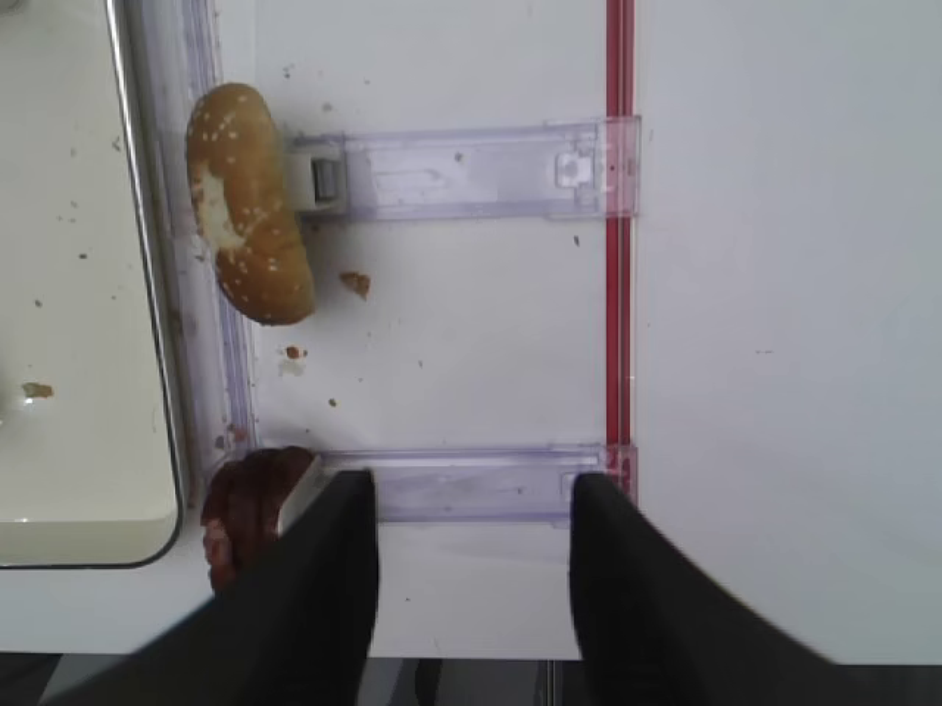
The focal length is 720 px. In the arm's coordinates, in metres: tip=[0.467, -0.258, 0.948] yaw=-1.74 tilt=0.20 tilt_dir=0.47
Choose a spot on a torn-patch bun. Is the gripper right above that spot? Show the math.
Torn-patch bun: pixel (246, 224)
Going straight down, the gripper lands at: (524, 314)
Gap right in the image: about -0.083 m
Gap up in the image: about 0.041 m
Image right, in the arm's axes = (cos(yaw), sin(yaw)) = (cos(-1.74), sin(-1.74)) = (-0.168, -0.986)
Image up, in the arm's axes = (-sin(yaw), cos(yaw)) = (0.986, -0.168)
Move = gap right * image right + gap up * image up = -0.083 * (-0.168, -0.986) + 0.041 * (0.986, -0.168) = (0.054, 0.075) m
Goal = tip + move = (0.467, -0.258) + (0.054, 0.075) = (0.521, -0.183) m
Distance to move = sqrt(0.054^2 + 0.075^2) = 0.092 m
Lined up (within 0.02 m)? 0.092 >= 0.02, so no
